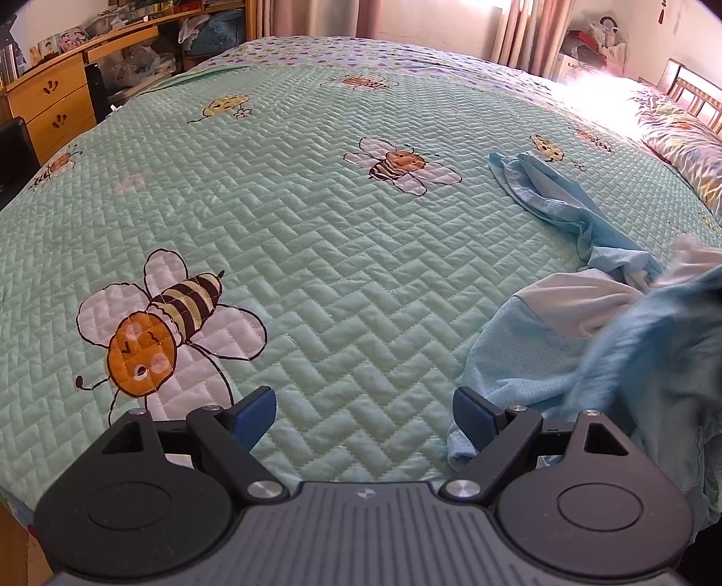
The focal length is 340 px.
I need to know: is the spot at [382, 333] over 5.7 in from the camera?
Yes
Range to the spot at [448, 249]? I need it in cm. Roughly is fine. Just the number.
28
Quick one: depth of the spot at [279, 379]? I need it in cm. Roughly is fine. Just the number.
19
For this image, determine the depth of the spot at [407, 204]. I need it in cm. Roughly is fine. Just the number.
31
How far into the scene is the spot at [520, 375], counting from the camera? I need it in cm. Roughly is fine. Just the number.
18
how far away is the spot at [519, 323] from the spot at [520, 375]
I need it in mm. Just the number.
32
